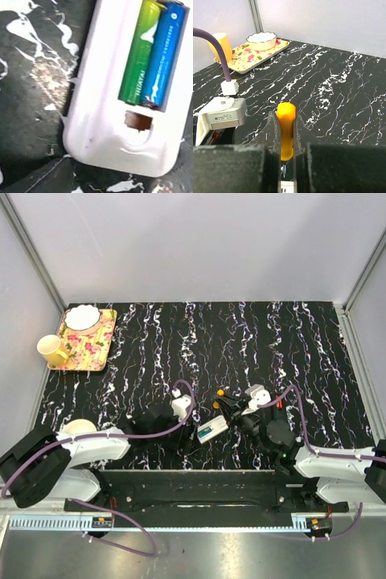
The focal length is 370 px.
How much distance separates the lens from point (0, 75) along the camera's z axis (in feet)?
0.504

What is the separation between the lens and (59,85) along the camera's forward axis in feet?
0.522

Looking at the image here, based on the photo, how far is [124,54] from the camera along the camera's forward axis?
148 mm

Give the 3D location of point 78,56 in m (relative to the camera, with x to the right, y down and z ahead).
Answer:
(-0.007, -0.017, 0.161)

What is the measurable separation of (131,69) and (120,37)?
0.013m

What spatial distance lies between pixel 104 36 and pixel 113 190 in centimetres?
6.8

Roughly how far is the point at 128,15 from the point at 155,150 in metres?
0.057

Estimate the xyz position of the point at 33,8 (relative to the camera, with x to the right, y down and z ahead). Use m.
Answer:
(-0.025, -0.036, 0.157)

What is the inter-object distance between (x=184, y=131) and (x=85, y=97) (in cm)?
5.4

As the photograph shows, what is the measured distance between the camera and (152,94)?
0.150 m

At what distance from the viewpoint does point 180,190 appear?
0.172 m

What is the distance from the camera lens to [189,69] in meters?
0.154

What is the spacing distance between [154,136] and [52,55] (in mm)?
54

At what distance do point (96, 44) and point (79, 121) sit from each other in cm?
3.2

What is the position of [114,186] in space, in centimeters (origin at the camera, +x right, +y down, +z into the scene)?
(0.8, 4.1, 16.4)

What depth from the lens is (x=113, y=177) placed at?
164 mm

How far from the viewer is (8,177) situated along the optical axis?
154mm

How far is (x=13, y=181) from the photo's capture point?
15.4 centimetres
